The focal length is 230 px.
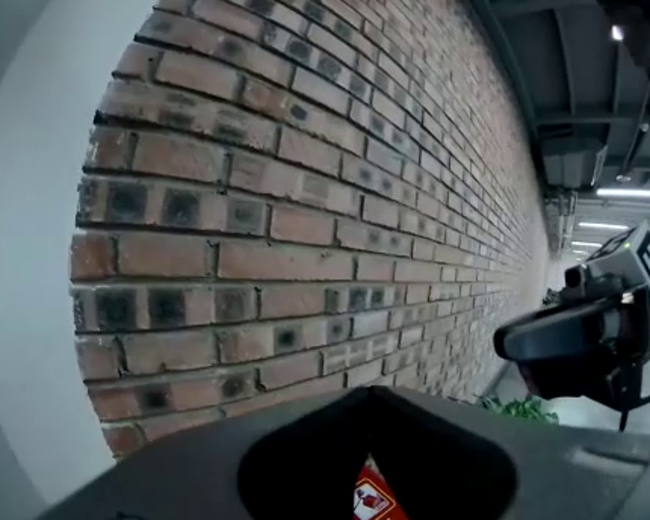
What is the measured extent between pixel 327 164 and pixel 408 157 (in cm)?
25.4

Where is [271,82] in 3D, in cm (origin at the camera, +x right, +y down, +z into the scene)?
(-9.2, -27.5, 31.5)

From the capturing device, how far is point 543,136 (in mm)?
1828

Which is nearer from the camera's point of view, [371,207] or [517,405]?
[371,207]

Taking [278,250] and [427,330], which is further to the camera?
[427,330]

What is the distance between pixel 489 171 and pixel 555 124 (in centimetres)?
213.6

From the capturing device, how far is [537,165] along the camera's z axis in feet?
7.614

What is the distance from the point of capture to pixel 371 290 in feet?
1.547

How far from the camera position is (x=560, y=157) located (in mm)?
1716

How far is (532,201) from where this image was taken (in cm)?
199.5

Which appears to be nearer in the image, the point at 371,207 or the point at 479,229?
the point at 371,207

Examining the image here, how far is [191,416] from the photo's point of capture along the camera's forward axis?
0.902 feet

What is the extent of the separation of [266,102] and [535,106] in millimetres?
2995

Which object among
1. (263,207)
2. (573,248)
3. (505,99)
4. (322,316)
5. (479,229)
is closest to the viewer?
(263,207)

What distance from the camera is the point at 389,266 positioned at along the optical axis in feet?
1.638

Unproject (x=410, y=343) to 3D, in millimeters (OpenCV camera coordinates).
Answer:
(234, 235, 578)

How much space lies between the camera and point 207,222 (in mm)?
290

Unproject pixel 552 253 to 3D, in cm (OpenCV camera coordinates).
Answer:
(612.3, -33.1, 437.1)

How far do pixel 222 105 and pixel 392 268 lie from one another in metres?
0.441

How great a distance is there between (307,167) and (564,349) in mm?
395

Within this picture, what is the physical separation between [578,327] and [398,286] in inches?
17.03

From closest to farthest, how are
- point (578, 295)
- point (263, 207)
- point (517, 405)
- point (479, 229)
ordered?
point (578, 295) → point (263, 207) → point (517, 405) → point (479, 229)

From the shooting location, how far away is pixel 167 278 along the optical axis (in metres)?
0.264
